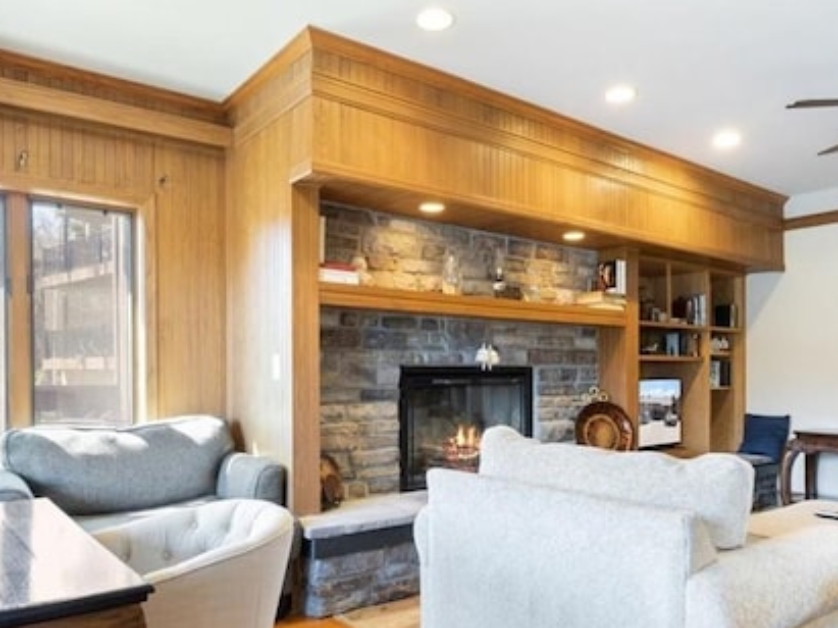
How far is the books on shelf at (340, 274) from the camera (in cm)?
357.0
